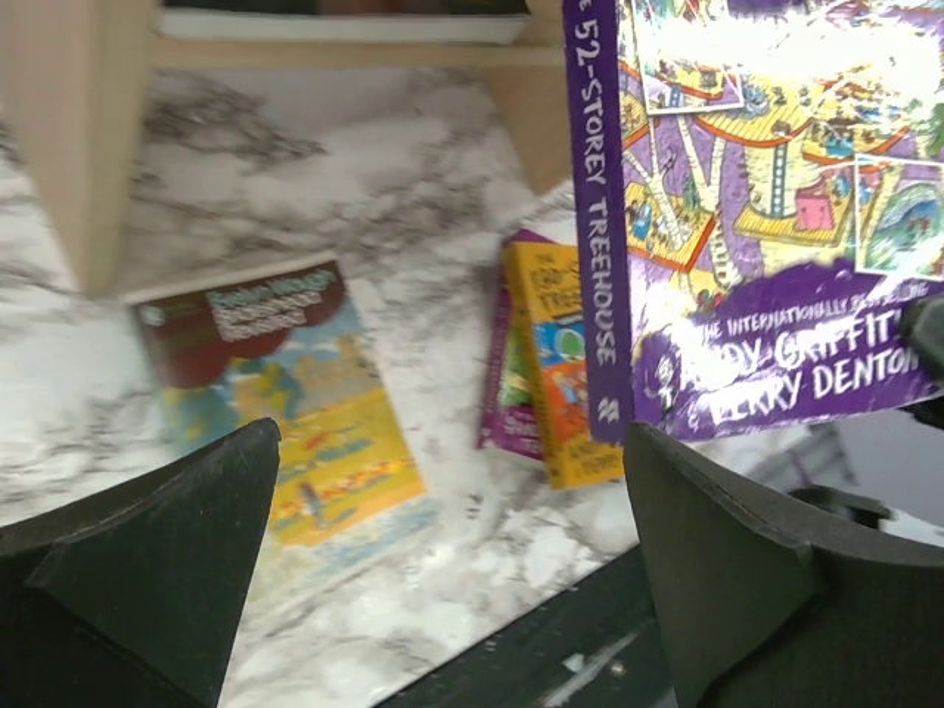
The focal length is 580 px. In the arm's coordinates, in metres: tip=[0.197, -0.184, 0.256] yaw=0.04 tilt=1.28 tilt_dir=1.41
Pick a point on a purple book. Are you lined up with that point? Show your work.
Purple book: at (761, 235)
Going straight down, the gripper lands at: (236, 508)
Offset right in the picture ≈ 0.078 m
Offset up in the picture ≈ 0.060 m
Picture right, in the arm's axes = (cos(yaw), sin(yaw)) = (cos(0.04), sin(0.04)) = (0.999, 0.040)
Picture up, in the arm's axes = (-sin(yaw), cos(yaw)) = (-0.040, 0.999)
Move = offset right · picture right + offset up · picture up = 0.078 · (0.999, 0.040) + 0.060 · (-0.040, 0.999) = (0.076, 0.063) m
Goal = tip + move = (0.197, -0.184) + (0.076, 0.063) = (0.273, -0.121) m
Length of the move = √(0.076² + 0.063²) = 0.099 m
Lined up (within 0.02 m)? 0.099 ≥ 0.02, so no
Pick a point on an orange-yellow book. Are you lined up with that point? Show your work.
Orange-yellow book: at (542, 273)
Going straight down, the gripper lands at: (236, 508)
Offset right in the picture ≈ 0.201 m
Offset up in the picture ≈ 0.192 m
Picture right, in the arm's axes = (cos(yaw), sin(yaw)) = (cos(0.04), sin(0.04)) = (0.999, 0.040)
Picture up, in the arm's axes = (-sin(yaw), cos(yaw)) = (-0.040, 0.999)
Move = offset right · picture right + offset up · picture up = 0.201 · (0.999, 0.040) + 0.192 · (-0.040, 0.999) = (0.193, 0.200) m
Goal = tip + move = (0.197, -0.184) + (0.193, 0.200) = (0.390, 0.016) m
Length of the move = √(0.193² + 0.200²) = 0.278 m
Lined up (within 0.02 m)? 0.278 ≥ 0.02, so no
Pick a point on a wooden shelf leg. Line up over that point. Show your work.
Wooden shelf leg: at (77, 58)
Going straight down, the gripper lands at: (236, 508)
Offset right in the picture ≈ -0.103 m
Offset up in the picture ≈ 0.113 m
Picture right, in the arm's axes = (cos(yaw), sin(yaw)) = (cos(0.04), sin(0.04)) = (0.999, 0.040)
Picture up, in the arm's axes = (-sin(yaw), cos(yaw)) = (-0.040, 0.999)
Move = offset right · picture right + offset up · picture up = -0.103 · (0.999, 0.040) + 0.113 · (-0.040, 0.999) = (-0.107, 0.109) m
Goal = tip + move = (0.197, -0.184) + (-0.107, 0.109) = (0.090, -0.075) m
Length of the move = √((-0.107)² + 0.109²) = 0.153 m
Lined up before the move (within 0.02 m)? 0.153 ≥ 0.02, so no
